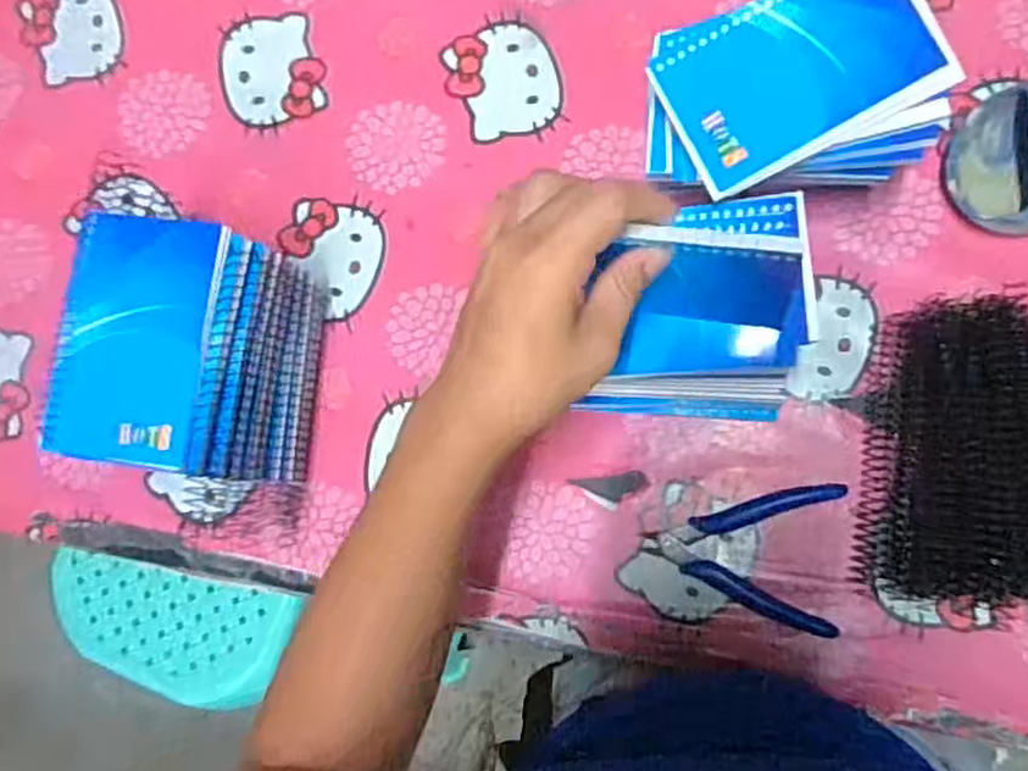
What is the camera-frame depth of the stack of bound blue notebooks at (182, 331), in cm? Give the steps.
Edges: (59, 329), (319, 369)
Physical size parallel to the image plane ≈ 15.5 cm
Size in the image = sqrt((319 - 59)^2 + (369 - 329)^2) = 263 px
Focal length ≈ 800 px
Depth = focal length * physical size / size in the image = 800 * 15.5 / 263 = 47.1 cm
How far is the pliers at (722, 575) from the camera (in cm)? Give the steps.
Edges: (645, 535), (838, 636)
Physical size parallel to the image plane ≈ 12.9 cm
Size in the image = sqrt((838 - 645)^2 + (636 - 535)^2) = 218 px
Depth = focal length * physical size / size in the image = 800 * 12.9 / 218 = 47.3 cm
